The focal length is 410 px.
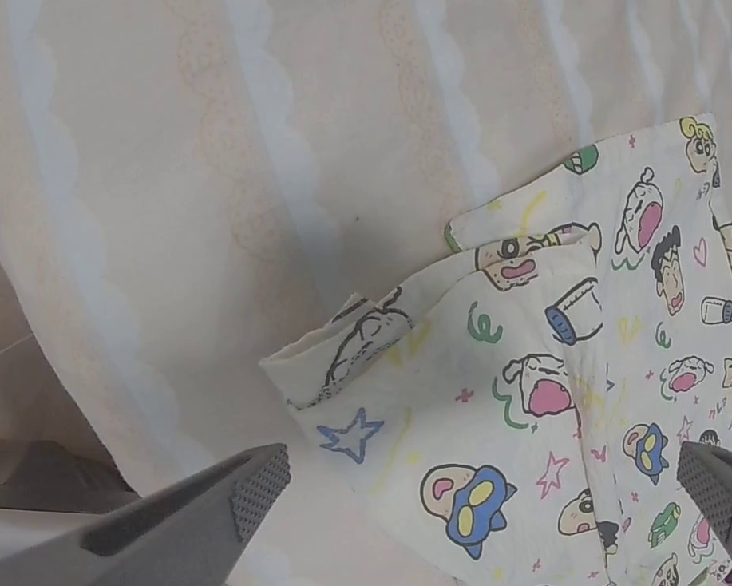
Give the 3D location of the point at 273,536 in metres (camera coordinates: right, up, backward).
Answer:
(-0.043, -0.101, -0.167)

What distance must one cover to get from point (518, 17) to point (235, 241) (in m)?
0.167

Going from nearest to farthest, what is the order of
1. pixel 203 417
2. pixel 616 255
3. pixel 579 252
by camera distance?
1. pixel 203 417
2. pixel 579 252
3. pixel 616 255

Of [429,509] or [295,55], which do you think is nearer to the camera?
[295,55]

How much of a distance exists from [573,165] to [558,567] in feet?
0.830

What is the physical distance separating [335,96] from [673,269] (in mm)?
243

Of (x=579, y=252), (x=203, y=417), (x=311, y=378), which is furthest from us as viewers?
(x=579, y=252)

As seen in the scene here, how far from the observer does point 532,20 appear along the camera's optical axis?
6.74 inches

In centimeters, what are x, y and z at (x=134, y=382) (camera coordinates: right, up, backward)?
(-8.3, -3.2, -14.5)

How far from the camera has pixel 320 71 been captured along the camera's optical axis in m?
0.146

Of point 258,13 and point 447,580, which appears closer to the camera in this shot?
point 258,13

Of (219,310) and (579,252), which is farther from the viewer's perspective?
(579,252)

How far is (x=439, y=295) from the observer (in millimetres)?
160

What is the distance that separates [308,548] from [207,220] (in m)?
0.140

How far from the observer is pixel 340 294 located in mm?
160

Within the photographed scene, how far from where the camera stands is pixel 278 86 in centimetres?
14.2

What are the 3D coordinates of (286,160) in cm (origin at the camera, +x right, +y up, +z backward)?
(-3.0, 4.7, -14.8)

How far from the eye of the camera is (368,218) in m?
0.161

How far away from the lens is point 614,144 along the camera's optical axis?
0.638 ft

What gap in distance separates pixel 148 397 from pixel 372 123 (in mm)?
131

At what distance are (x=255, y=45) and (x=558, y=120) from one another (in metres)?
0.147

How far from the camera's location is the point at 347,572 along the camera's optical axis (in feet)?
0.589

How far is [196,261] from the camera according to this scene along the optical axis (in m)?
0.144
